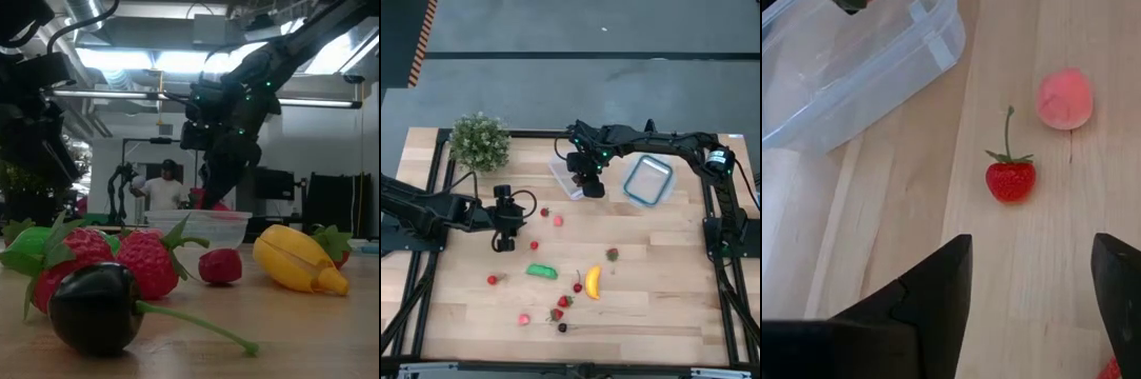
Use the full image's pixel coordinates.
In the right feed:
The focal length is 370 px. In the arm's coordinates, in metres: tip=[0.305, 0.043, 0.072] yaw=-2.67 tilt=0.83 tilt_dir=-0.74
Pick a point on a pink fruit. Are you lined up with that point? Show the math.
Pink fruit: at (1066, 100)
Going straight down, the gripper lands at: (1083, 290)
Error right in the picture: about 0.005 m, ignoring height (the point only appears left of the landing spot because of the viewpoint)
Error up in the picture: about 0.093 m
Picture right, in the arm's axes = (cos(yaw), sin(yaw)) = (cos(-2.67), sin(-2.67)) = (-0.891, -0.454)
Picture up, in the arm's axes = (-sin(yaw), cos(yaw)) = (0.454, -0.891)
Move = error right * picture right + error up * picture up = 0.005 * (-0.891, -0.454) + 0.093 * (0.454, -0.891) = (0.038, -0.085) m
Target = tip + move = (0.305, 0.043) + (0.038, -0.085) = (0.343, -0.042) m
Distance to move = sqrt(0.038^2 + (-0.085)^2) = 0.093 m
Lined up (within 0.02 m)? 0.093 >= 0.02, so no
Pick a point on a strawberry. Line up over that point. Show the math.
Strawberry: at (1011, 177)
Going straight down, the gripper lands at: (1083, 290)
Error right in the picture: about -0.030 m
Error up in the picture: about 0.058 m
Picture right, in the arm's axes = (cos(yaw), sin(yaw)) = (cos(-2.67), sin(-2.67)) = (-0.891, -0.454)
Picture up, in the arm's axes = (-sin(yaw), cos(yaw)) = (0.454, -0.891)
Move = error right * picture right + error up * picture up = -0.030 * (-0.891, -0.454) + 0.058 * (0.454, -0.891) = (0.053, -0.038) m
Target = tip + move = (0.305, 0.043) + (0.053, -0.038) = (0.358, 0.005) m
Distance to move = sqrt(0.053^2 + (-0.038)^2) = 0.065 m
Already lined up (within 0.02 m)? 0.065 >= 0.02, so no
